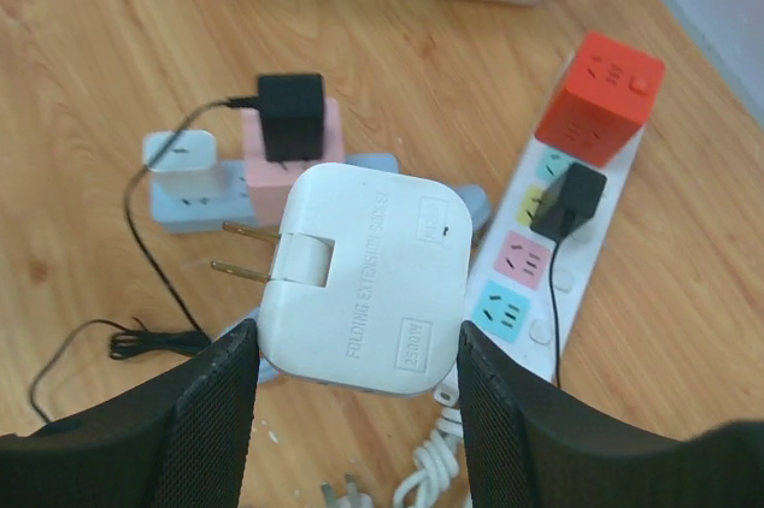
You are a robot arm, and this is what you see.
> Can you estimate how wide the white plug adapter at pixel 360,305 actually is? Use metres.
0.054 metres
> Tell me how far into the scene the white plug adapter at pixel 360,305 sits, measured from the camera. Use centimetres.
14.1 centimetres
